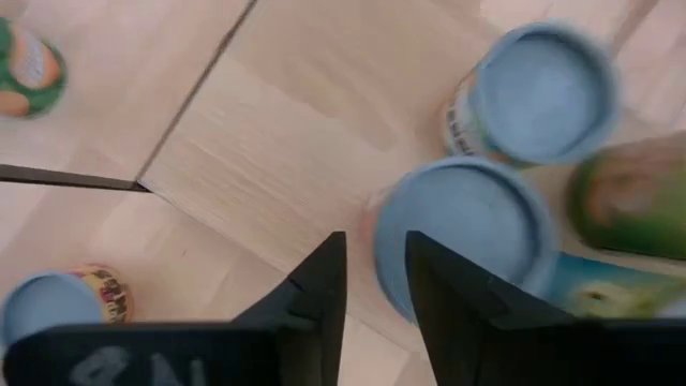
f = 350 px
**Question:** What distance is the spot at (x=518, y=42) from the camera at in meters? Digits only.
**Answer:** 0.160

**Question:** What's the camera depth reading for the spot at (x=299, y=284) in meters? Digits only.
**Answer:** 0.072

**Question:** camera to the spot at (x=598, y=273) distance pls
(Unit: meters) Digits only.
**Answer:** 0.157

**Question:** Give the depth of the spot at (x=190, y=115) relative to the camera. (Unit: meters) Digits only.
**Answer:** 0.209

